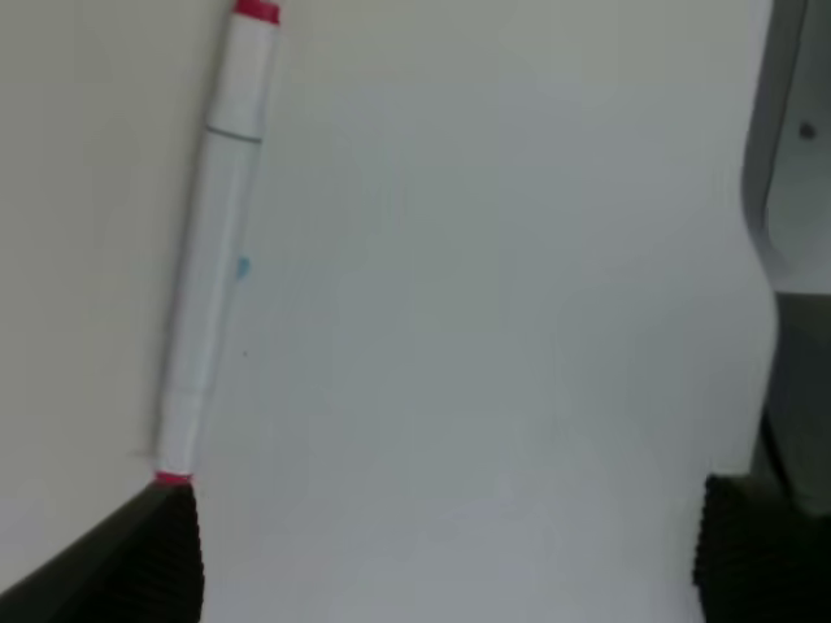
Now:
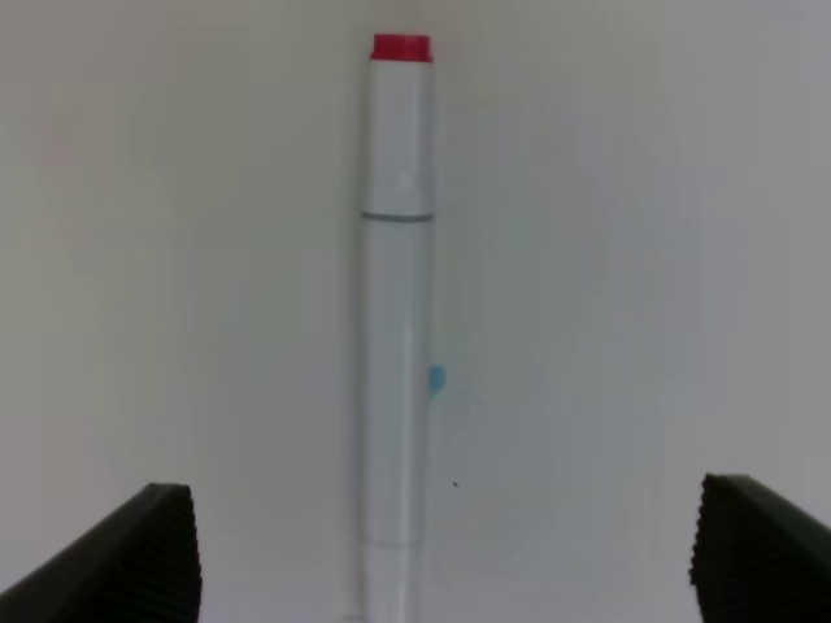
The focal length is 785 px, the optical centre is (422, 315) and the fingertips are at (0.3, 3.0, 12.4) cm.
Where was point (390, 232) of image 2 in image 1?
[227, 145]
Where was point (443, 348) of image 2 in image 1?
[251, 245]
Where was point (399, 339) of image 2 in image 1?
[221, 228]
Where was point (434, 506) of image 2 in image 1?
[225, 366]
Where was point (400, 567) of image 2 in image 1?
[193, 408]
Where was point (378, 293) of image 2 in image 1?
[209, 190]
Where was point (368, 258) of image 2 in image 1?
[205, 162]
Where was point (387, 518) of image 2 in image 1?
[189, 367]
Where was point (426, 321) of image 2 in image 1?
[243, 219]
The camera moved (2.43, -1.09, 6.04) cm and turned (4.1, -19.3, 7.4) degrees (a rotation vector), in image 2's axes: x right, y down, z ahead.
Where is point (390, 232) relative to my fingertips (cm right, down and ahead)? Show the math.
Same point in image 1: (227, 145)
Lens distortion: small
With the camera's turn undone = (227, 145) rotated by (-4.1, 19.3, -7.4) degrees = (480, 216)
Parallax in x = 480 − 390 = 90 px
Pixels from centre = 480 − 422 = 58 px
Depth = (focal length × move right − pixels from centre × move ahead) ÷ parallax = (785 × 2.43 − 58 × 6.04) ÷ 90 = (1907.55 − 350.32) ÷ 90 = 1557.23 ÷ 90 = 17.3 cm
Right of the camera = (x − centre x) × depth ÷ focal length = (390 − 422) × 17.3 ÷ 785 = -0.7 cm
Down from the camera = (y − centre y) × depth ÷ focal length = (232 − 315) × 17.3 ÷ 785 = -1.8 cm
From the fingertips = (right, down, depth) − fingertips = (-0.7, -1.8, 17.3) − (0.3, 3.0, 12.4) = (-1.0, -4.8, 4.9) cm
Would the fingertips close on that exact spot? no
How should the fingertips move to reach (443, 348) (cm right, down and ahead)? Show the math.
Same point in image 1: (251, 245)
Lens distortion: small
With the camera's turn undone = (251, 245) rotated by (-4.1, 19.3, -7.4) degrees = (514, 308)
Parallax in x = 514 − 443 = 71 px
Pixels from centre = 514 − 422 = 92 px
Depth = (focal length × move right − pixels from centre × move ahead) ÷ parallax = (785 × 2.43 − 92 × 6.04) ÷ 71 = (1907.55 − 555.68) ÷ 71 = 1351.87 ÷ 71 = 19.0 cm
Right of the camera = (x − centre x) × depth ÷ focal length = (443 − 422) × 19.0 ÷ 785 = 0.5 cm
Down from the camera = (y − centre y) × depth ÷ focal length = (348 − 315) × 19.0 ÷ 785 = 0.8 cm
From the fingertips = (right, down, depth) − fingertips = (0.5, 0.8, 19.0) − (0.3, 3.0, 12.4) = (0.2, -2.2, 6.6) cm
Would the fingertips close on that exact spot? no
